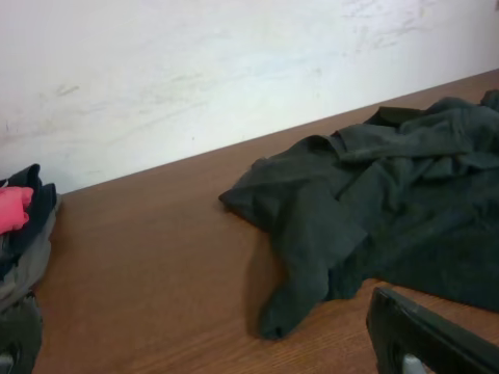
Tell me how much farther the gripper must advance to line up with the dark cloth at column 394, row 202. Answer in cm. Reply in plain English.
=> For the fingertips to be even with the dark cloth at column 394, row 202, the arm must advance 23.8 centimeters.
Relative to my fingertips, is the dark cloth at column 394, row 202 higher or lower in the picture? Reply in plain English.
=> The dark cloth at column 394, row 202 is higher in the picture.
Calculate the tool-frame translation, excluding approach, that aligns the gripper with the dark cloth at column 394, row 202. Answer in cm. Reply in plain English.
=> To center the dark cloth at column 394, row 202 on the tool axis, the gripper moves 19.6 centimeters right and 9.5 centimeters down.
